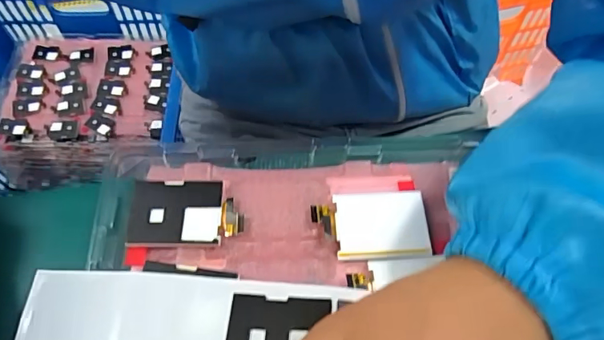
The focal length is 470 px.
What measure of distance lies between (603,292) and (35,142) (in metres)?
0.874

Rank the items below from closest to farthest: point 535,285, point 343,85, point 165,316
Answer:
point 535,285 → point 165,316 → point 343,85

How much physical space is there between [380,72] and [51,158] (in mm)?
657

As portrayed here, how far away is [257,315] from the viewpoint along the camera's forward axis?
214 mm

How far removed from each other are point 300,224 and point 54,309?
126mm

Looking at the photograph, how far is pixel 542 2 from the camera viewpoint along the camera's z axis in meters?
0.856

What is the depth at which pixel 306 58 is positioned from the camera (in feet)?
1.395

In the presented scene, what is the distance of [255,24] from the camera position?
412mm

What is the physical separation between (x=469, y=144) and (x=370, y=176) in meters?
0.062

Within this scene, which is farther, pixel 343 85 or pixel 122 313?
pixel 343 85

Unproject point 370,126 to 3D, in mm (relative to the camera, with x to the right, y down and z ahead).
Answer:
(71, -45, 482)

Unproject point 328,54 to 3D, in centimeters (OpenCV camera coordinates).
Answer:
(2.4, -10.6, 42.7)

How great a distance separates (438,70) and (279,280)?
0.332 metres

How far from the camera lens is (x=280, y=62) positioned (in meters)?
0.424

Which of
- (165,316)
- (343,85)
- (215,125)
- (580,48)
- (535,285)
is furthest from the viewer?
(215,125)

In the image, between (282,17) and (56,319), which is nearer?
(56,319)

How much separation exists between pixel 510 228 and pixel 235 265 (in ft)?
0.423

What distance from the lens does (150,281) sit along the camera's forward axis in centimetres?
22.4

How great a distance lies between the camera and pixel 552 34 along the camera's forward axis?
0.295 metres

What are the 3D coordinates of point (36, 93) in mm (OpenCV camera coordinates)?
(-485, -140, 854)

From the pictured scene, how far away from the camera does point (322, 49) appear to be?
425 millimetres

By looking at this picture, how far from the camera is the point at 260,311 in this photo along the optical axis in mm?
215

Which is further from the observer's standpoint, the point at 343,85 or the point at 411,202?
the point at 343,85
